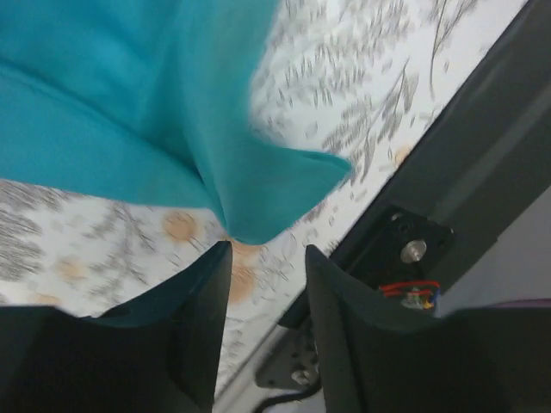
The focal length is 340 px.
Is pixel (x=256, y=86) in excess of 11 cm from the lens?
Yes

